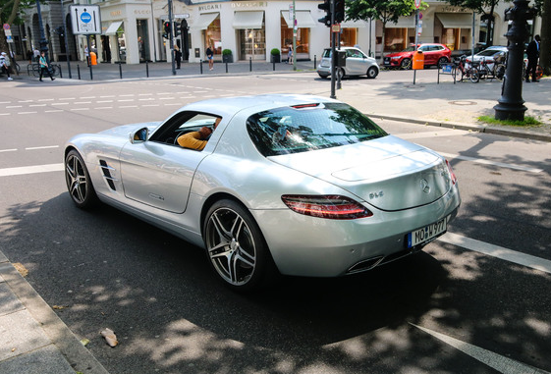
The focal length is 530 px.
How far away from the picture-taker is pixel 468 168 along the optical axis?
7930 mm

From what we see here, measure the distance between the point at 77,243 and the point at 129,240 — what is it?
0.50 metres

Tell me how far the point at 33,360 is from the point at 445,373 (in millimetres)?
2323

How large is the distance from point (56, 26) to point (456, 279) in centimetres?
6894

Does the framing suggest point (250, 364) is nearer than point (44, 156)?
Yes

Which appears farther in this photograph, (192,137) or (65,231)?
(65,231)

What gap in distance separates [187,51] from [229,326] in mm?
50238

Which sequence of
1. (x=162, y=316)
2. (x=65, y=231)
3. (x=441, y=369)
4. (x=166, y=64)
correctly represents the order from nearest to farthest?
(x=441, y=369) < (x=162, y=316) < (x=65, y=231) < (x=166, y=64)

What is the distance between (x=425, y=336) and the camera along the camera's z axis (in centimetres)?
332

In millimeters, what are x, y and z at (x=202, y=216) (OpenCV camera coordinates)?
(-571, 232, 4146)

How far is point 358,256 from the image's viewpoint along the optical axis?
340 centimetres

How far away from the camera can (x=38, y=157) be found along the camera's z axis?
30.9 feet

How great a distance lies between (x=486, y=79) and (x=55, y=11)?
5572 cm

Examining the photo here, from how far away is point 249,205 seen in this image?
3629mm

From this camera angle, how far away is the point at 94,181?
5.72 meters

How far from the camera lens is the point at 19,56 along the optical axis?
246ft

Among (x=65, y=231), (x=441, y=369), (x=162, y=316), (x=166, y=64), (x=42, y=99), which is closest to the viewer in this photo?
(x=441, y=369)

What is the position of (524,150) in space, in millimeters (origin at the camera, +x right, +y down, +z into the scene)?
(4379, -638, 9236)

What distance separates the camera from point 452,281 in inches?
161

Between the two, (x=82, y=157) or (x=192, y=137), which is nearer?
(x=192, y=137)

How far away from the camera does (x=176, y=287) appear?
163 inches

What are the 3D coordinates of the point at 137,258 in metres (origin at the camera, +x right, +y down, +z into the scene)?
(-1.24, 0.64, 4.74)

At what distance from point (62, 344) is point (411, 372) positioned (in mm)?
2078
